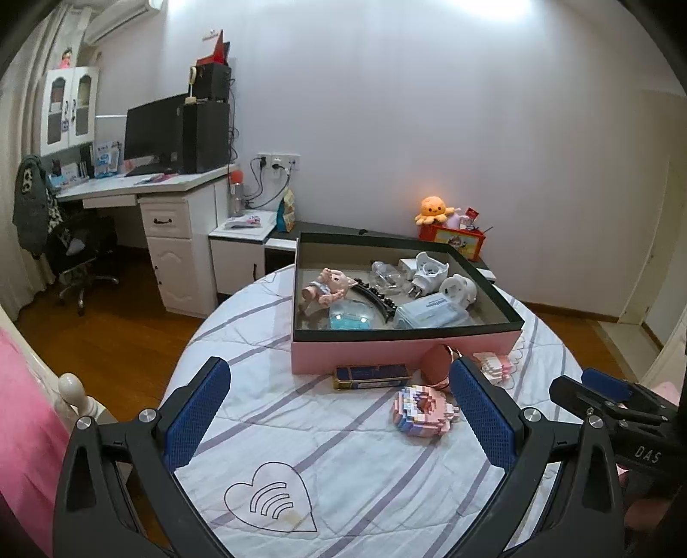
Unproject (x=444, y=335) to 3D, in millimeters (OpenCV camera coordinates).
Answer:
(111, 55, 255)

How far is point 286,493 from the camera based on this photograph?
0.148 meters

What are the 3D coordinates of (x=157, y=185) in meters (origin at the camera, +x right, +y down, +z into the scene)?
(-0.787, -0.427, 0.911)

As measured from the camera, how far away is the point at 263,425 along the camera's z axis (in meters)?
0.199

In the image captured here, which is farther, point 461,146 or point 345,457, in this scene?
point 461,146

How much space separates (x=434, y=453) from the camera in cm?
18.7

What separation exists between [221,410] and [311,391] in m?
0.089

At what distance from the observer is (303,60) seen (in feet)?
3.411

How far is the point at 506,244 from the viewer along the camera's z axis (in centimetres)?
147.0

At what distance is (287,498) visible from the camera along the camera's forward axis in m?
0.145

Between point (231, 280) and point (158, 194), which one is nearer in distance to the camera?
point (158, 194)

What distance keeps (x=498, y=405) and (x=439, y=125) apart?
1.506 m

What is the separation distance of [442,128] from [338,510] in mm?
1556

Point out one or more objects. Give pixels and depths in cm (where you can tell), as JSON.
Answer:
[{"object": "black hair clip", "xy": [378, 298], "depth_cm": 35.9}, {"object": "dark blue tin", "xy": [372, 377], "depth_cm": 24.9}, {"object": "round table", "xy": [352, 468], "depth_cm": 17.4}, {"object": "white desk", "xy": [163, 189], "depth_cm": 91.8}, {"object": "clear blue dome", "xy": [350, 318]}]

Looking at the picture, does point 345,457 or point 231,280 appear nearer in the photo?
point 345,457

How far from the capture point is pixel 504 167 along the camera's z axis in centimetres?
123.3

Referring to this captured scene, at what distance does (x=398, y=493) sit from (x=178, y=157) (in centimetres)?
143.7

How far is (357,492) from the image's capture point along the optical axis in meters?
0.155
